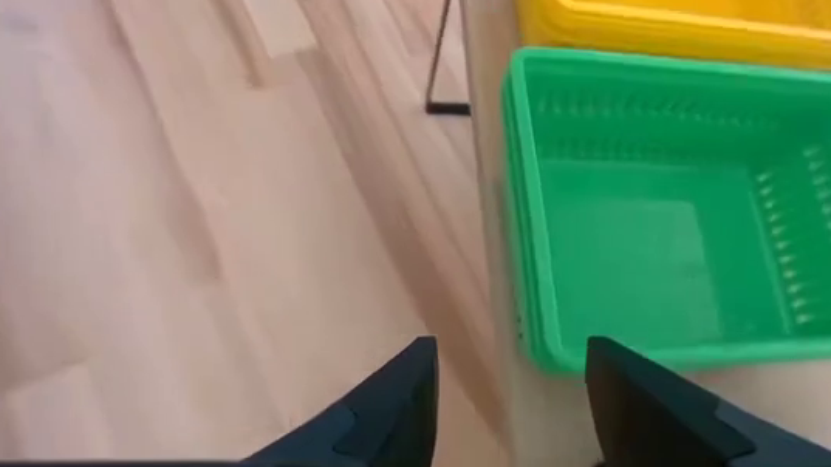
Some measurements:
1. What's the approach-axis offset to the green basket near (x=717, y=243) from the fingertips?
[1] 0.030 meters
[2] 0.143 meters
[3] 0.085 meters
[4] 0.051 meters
2
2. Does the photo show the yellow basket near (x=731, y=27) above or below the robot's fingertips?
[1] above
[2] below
1
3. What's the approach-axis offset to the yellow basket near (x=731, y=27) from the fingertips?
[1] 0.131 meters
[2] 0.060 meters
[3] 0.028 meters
1
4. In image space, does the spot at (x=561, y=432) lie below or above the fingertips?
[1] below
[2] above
1
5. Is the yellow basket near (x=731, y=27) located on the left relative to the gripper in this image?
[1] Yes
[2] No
2
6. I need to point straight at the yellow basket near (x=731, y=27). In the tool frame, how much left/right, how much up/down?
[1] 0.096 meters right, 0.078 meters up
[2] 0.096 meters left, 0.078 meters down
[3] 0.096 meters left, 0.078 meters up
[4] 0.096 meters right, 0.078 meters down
1
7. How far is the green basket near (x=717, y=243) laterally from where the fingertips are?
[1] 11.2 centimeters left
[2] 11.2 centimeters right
2
